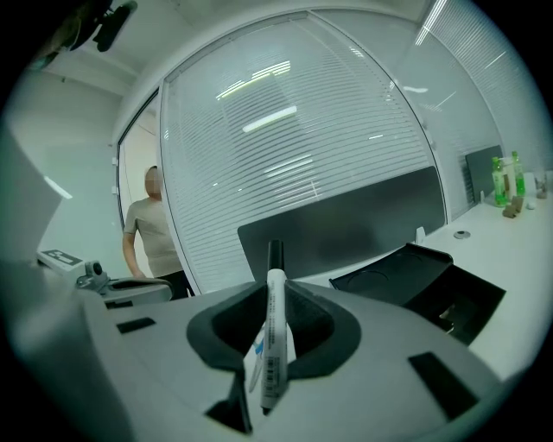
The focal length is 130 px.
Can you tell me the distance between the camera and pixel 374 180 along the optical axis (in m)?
0.383

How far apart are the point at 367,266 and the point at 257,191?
42.3 cm

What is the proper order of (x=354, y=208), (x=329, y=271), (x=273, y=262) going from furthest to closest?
1. (x=329, y=271)
2. (x=354, y=208)
3. (x=273, y=262)

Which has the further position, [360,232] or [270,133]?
[270,133]

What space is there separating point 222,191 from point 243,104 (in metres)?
0.406

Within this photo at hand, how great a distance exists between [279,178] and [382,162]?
15.12 inches

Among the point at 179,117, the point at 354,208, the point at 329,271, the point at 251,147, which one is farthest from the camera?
the point at 179,117

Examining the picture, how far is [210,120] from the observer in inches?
19.60

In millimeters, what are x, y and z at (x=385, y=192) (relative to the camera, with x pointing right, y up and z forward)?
(357, 82, 343)

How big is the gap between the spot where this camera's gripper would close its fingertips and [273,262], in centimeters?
2.2

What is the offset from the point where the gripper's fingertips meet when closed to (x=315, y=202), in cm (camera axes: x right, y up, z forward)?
(13.4, 10.2, 29.1)

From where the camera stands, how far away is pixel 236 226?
512 millimetres

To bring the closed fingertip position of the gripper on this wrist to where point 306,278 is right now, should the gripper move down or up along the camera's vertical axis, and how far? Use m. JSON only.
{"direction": "down", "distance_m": 0.162}

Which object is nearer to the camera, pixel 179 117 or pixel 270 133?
pixel 270 133

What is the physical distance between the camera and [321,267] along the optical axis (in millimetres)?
416

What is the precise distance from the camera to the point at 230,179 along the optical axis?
0.501 metres

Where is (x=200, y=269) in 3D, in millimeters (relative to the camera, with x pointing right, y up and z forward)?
(-374, -260, 576)

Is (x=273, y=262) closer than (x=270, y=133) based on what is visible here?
Yes

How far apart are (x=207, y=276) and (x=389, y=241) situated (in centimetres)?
78.2

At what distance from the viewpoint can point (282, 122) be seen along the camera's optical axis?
0.435 metres

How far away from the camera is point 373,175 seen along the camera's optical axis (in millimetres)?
383

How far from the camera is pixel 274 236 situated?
17.24 inches

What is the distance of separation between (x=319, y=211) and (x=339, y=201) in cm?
7.1

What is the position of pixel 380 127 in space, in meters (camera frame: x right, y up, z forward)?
(0.397, 0.343, 0.350)

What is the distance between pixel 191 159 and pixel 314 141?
0.557 metres

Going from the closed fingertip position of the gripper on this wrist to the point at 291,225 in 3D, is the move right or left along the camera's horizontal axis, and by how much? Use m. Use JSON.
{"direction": "right", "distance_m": 0.060}

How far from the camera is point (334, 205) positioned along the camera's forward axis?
1.264 feet
